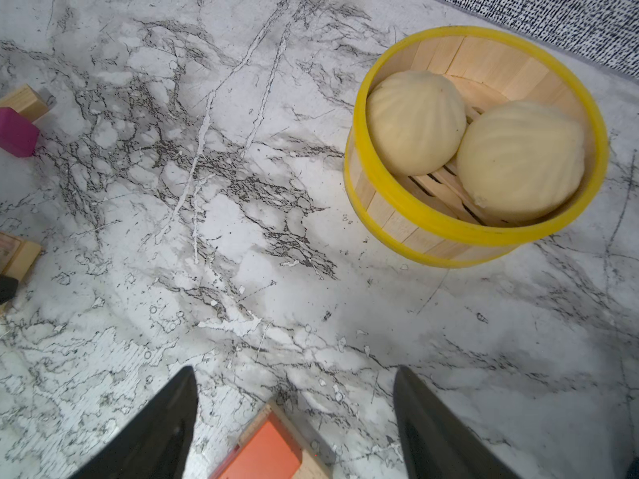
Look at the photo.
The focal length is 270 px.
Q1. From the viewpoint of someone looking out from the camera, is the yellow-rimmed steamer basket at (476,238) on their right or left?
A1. right

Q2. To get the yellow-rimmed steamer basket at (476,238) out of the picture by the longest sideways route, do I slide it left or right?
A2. left

